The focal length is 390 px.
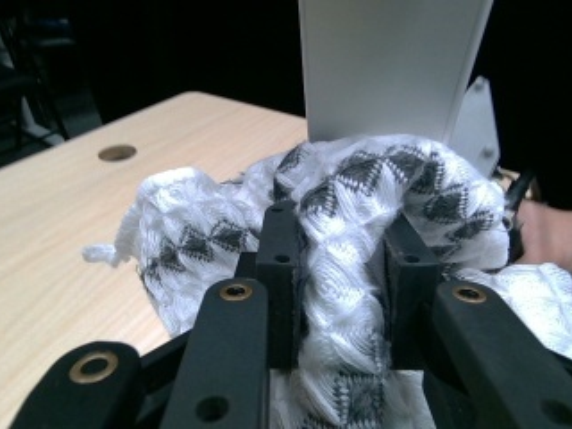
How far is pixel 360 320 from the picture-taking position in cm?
8.0

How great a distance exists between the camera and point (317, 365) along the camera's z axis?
0.258 ft

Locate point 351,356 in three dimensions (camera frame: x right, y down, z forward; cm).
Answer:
(1.3, 2.8, 7.7)

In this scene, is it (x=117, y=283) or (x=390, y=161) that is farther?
(x=117, y=283)

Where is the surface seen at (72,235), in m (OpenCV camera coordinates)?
(-0.212, 0.020, 0.391)

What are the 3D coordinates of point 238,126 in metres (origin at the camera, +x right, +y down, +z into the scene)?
(-0.075, -0.141, 0.619)

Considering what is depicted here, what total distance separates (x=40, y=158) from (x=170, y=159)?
0.17 m

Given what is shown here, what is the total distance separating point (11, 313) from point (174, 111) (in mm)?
424

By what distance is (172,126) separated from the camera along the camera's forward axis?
610mm

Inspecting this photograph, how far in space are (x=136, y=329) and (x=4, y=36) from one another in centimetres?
175.4

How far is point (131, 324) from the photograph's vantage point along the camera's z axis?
307mm

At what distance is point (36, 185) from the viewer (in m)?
0.46

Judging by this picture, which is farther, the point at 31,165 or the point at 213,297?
the point at 31,165

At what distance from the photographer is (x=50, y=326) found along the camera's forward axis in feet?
1.00

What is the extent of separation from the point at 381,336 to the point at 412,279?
14 mm

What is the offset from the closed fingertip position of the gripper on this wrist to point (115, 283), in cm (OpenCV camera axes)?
(-16.2, 5.2, 22.9)

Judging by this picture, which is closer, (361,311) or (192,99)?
(361,311)

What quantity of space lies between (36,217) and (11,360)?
0.593ft

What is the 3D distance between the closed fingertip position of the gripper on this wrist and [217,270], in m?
0.04

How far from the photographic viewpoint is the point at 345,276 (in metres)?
0.08

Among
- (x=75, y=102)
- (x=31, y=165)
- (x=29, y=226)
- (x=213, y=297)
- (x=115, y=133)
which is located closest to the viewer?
(x=213, y=297)

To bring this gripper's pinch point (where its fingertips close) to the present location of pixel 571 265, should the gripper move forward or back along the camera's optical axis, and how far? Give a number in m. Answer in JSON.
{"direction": "forward", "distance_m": 0.154}

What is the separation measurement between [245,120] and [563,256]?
1.617 feet

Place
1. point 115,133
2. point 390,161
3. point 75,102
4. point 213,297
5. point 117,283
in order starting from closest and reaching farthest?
point 213,297
point 390,161
point 117,283
point 115,133
point 75,102

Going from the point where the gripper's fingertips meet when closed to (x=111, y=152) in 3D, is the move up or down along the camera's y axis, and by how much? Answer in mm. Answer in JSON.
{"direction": "up", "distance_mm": 91}

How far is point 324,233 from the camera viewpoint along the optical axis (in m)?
0.09

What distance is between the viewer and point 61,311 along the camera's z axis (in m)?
0.32
